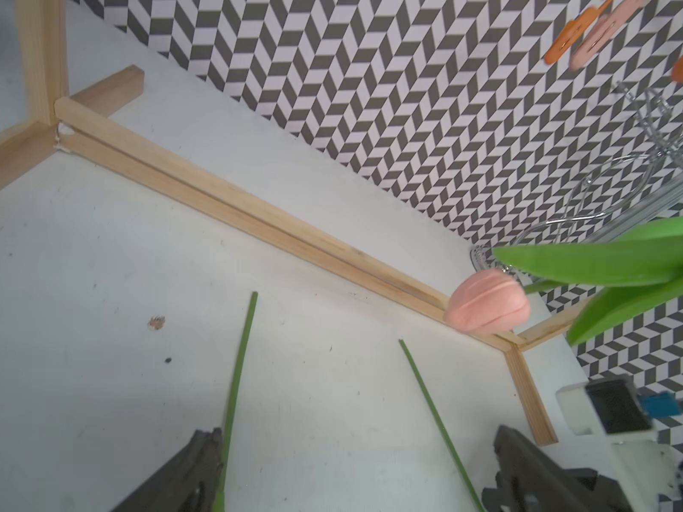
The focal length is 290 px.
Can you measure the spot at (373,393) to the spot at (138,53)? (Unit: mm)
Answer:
504mm
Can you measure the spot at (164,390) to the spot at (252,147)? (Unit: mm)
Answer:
328mm
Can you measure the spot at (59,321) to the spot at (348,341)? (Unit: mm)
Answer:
226mm
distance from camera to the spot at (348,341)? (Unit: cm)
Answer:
30.0cm
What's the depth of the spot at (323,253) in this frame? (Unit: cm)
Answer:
32.6cm
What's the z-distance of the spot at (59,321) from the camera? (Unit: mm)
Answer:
179mm
